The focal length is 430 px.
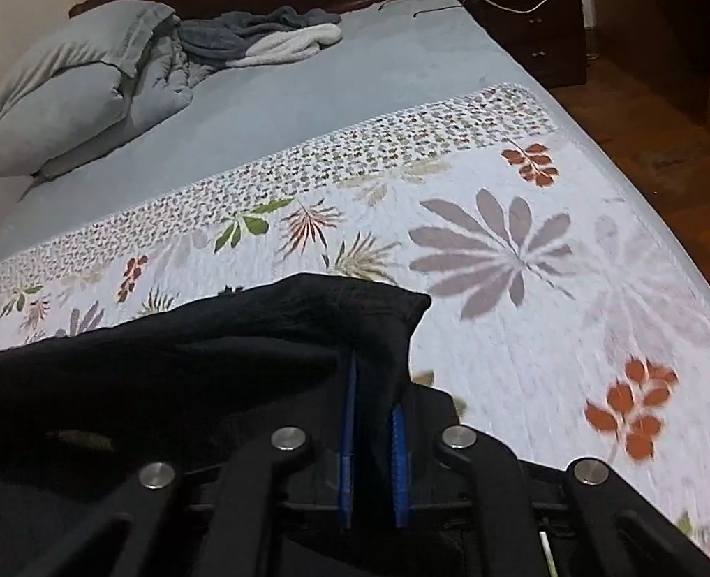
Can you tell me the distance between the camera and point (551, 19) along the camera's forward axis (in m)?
1.341

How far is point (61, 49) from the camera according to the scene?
0.963m

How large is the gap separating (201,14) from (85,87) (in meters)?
0.846

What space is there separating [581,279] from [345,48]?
1037 mm

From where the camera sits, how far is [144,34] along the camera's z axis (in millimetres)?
1085

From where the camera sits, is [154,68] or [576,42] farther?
[576,42]

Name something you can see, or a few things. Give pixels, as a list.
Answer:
- pants (163, 369)

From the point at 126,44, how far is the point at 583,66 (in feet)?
5.798

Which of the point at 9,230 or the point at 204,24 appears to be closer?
the point at 9,230

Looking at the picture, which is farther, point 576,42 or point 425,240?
point 576,42

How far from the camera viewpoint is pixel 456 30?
969mm

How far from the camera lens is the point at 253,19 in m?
1.283

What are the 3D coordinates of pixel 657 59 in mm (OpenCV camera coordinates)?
(1367, -994, 1365)

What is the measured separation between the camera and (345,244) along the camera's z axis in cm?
46.9

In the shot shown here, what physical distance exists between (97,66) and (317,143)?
896mm

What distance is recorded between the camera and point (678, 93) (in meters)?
1.295

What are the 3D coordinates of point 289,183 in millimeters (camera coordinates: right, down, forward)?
(-98, -155, 619)

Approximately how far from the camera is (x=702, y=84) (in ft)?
4.172
